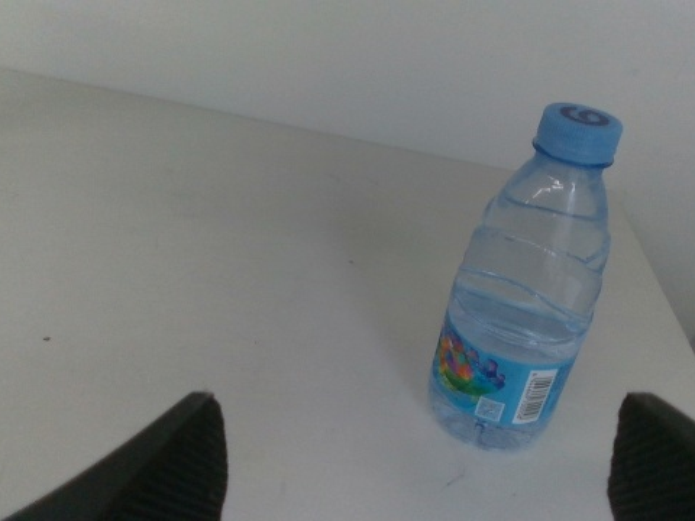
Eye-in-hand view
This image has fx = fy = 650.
### Distance from camera: which is greater, the spot at (223, 135) or the spot at (32, 494)? Answer in a sentence.
It would be the spot at (223, 135).

### Distance from camera: which is greater, the spot at (495, 414) or the spot at (60, 252)? Answer in a sentence.
It would be the spot at (60, 252).

### Distance from camera: which is greater, the spot at (87, 197) or the spot at (591, 416)? Answer in a sentence.
It would be the spot at (87, 197).

### What distance is the spot at (170, 494) from the camera at in centimeters? Answer in a sentence.
It's roughly 9.3 centimetres from the lens.

